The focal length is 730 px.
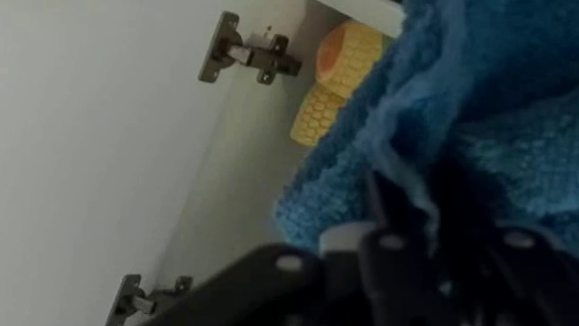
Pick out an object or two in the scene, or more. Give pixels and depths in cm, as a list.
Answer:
- blue terry cloth [540, 57]: 14.0 cm

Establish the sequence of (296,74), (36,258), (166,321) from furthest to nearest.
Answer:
(296,74)
(36,258)
(166,321)

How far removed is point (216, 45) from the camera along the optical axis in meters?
0.64

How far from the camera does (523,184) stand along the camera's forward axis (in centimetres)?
14.1

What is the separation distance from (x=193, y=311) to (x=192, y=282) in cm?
67.5

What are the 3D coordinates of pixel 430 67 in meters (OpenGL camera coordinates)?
(0.028, 0.019, -0.142)

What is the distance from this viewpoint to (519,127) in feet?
0.46

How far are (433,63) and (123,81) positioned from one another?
48.5 centimetres

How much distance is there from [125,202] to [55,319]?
125mm

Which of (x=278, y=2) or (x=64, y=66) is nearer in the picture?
(x=64, y=66)

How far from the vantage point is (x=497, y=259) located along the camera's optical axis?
12.2 cm

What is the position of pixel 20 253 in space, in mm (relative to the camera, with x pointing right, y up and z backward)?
(-223, -75, -608)

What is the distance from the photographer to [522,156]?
0.14 m

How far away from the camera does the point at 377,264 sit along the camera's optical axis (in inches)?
4.70

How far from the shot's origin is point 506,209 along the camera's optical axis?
144mm

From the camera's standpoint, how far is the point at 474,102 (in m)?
0.15

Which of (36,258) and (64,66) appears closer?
(64,66)

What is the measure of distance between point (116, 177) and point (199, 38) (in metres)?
0.14
